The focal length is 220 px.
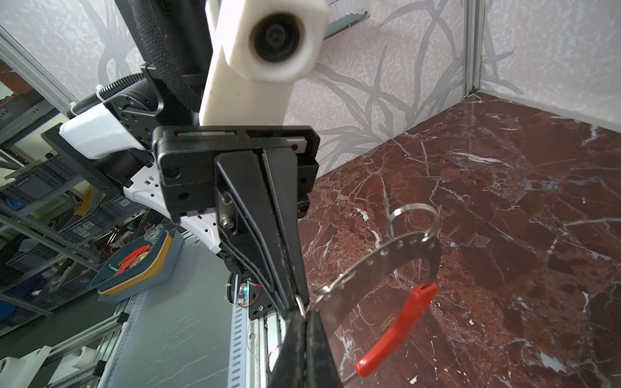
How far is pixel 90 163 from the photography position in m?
0.32

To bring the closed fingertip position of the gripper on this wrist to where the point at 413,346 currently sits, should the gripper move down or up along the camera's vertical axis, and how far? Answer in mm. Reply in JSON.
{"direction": "down", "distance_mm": 160}

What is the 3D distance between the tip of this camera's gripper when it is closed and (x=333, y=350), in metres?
0.34

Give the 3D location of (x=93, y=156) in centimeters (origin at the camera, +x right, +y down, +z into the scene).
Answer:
(-28.6, -5.1, 30.0)

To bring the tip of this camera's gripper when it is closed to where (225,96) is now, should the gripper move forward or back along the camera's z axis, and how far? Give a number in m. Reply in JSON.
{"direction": "forward", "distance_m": 0.019}

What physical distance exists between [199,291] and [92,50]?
1.962ft

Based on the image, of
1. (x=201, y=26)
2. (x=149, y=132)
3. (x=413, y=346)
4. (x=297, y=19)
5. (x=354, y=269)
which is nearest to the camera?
(x=297, y=19)

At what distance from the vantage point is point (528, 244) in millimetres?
348

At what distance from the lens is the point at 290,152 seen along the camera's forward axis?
129 mm

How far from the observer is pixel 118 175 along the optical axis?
359mm

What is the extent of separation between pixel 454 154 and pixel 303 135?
531 millimetres

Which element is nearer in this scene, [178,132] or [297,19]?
[297,19]

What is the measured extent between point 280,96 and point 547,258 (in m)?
0.45

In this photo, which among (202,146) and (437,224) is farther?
(437,224)

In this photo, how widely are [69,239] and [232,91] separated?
2.94 m

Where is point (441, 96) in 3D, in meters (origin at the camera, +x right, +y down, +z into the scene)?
(0.459, -0.305, 0.719)

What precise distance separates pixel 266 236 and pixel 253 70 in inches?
2.61

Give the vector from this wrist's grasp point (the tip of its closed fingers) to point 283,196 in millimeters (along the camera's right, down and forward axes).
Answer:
(-9, -50, 20)

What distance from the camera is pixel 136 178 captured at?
37.8cm

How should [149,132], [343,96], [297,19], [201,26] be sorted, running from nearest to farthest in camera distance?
[297,19] < [201,26] < [149,132] < [343,96]

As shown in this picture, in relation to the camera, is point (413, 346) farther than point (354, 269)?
Yes

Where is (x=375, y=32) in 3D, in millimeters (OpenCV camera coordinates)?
(195, -410, 586)

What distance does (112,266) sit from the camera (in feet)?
2.44

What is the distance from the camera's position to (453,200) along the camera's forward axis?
0.45 m

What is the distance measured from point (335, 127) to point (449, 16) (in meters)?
0.40

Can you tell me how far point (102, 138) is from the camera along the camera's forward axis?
0.26 metres

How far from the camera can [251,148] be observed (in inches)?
4.80
